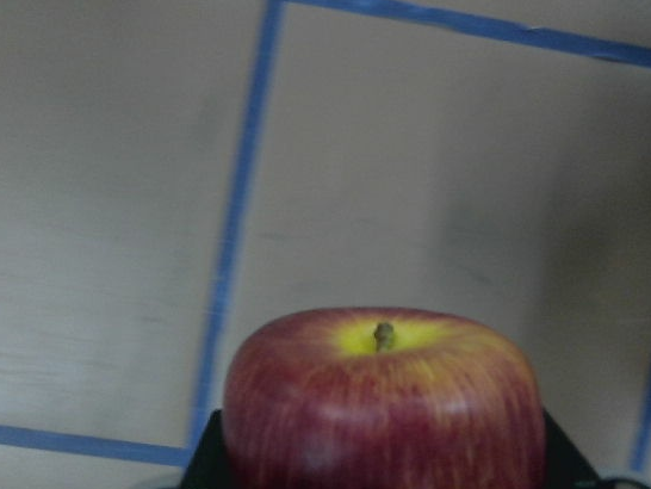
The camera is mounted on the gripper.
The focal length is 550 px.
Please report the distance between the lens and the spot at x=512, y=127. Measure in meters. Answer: 0.28
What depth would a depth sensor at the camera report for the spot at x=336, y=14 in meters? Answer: 0.27
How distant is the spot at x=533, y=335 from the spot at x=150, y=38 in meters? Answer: 0.25
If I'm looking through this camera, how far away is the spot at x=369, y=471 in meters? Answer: 0.10
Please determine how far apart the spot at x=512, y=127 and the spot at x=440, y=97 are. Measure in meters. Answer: 0.04
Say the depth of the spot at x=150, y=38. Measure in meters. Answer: 0.27
